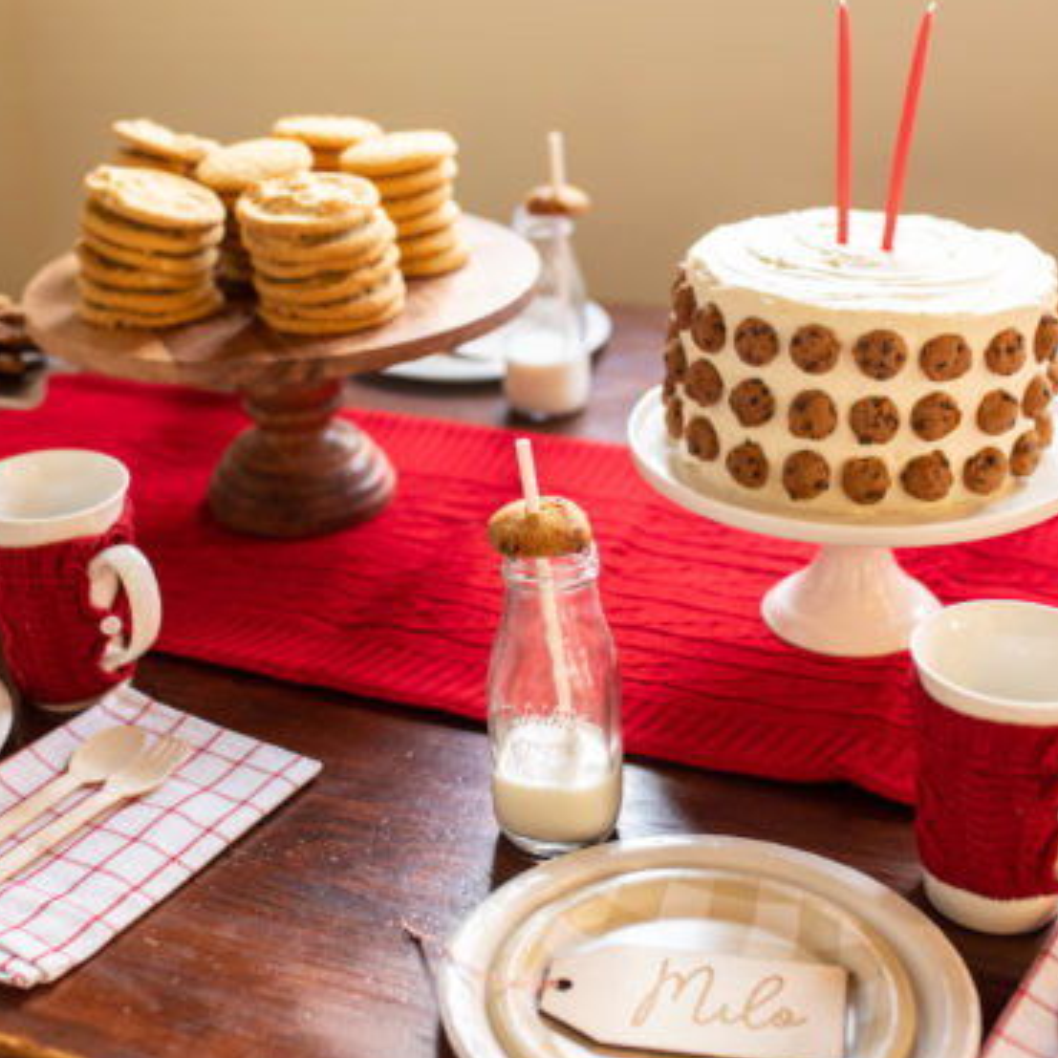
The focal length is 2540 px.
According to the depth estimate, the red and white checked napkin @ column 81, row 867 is 4 feet from the camera.
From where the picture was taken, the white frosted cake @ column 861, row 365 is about 4 feet away.
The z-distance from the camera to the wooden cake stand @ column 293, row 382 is 5 feet.
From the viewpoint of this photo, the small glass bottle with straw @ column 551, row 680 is 4 feet away.
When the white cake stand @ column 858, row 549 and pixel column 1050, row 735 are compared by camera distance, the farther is the white cake stand @ column 858, row 549.
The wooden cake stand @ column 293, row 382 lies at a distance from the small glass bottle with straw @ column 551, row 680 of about 1 foot.
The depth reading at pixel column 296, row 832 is 4 feet.
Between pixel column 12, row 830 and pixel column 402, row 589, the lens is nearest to pixel column 12, row 830.
